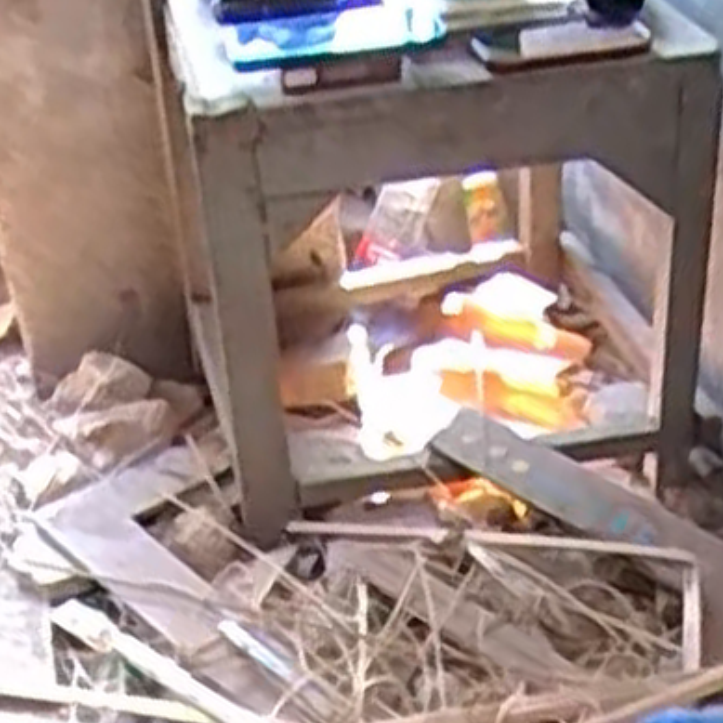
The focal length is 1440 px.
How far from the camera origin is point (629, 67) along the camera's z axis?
120.4 cm

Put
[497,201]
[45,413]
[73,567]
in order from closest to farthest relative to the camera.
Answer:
[73,567] → [45,413] → [497,201]

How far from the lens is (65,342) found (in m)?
1.672

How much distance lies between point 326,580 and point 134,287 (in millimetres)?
528

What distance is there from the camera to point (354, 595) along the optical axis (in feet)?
4.135

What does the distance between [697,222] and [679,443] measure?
248mm

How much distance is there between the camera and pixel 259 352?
4.298 ft

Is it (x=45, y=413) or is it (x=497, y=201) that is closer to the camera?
(x=45, y=413)

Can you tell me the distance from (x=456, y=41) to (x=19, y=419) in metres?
0.687

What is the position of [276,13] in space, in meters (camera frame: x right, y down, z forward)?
(-0.073, -0.298, 1.253)

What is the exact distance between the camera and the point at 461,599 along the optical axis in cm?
123.1

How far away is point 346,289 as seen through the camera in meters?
1.748

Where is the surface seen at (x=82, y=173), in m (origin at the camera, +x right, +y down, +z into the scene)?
(-0.312, -0.210, 1.644)

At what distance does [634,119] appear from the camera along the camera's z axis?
3.986 ft

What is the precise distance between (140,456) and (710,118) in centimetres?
64.7

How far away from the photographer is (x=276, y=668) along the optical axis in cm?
117.4

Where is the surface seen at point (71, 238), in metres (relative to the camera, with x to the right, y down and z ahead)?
(-0.326, -0.138, 1.653)

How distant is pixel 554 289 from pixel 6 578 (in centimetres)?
71.9

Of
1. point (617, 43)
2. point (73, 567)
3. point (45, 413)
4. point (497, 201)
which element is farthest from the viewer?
point (497, 201)

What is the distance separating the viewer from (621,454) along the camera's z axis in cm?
142.2

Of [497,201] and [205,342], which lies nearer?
[205,342]

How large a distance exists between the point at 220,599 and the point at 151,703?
0.460 ft
